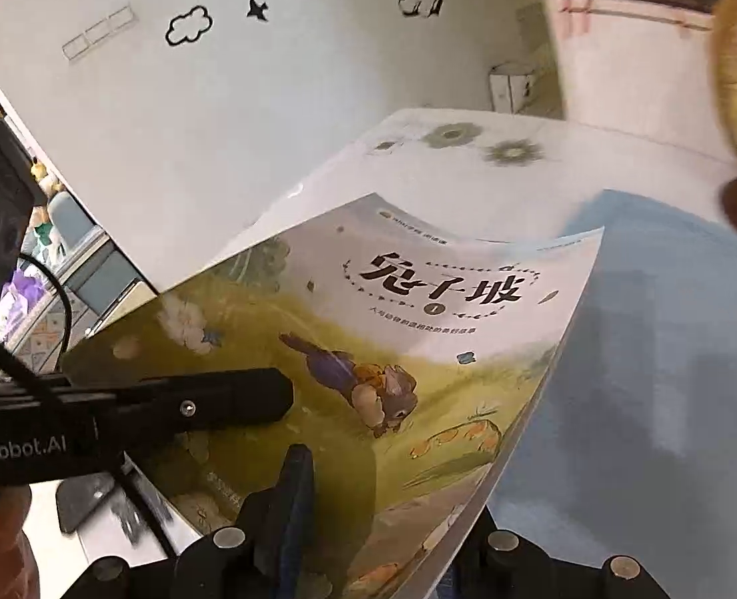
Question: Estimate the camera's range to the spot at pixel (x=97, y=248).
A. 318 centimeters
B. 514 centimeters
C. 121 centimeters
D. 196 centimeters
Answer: C. 121 centimeters

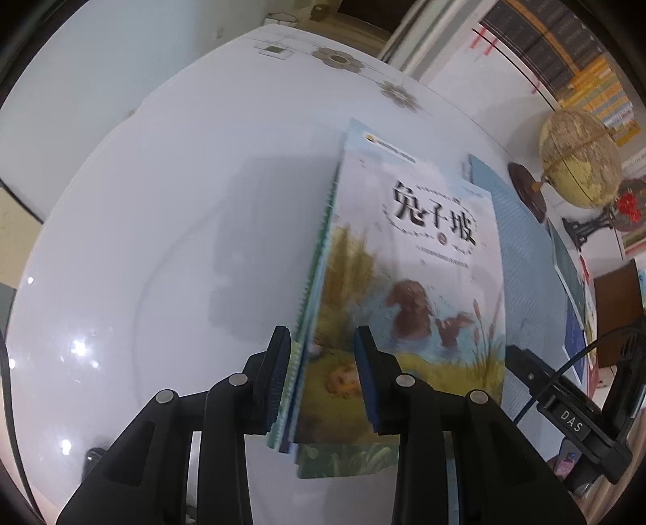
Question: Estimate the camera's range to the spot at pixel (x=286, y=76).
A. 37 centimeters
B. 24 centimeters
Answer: B. 24 centimeters

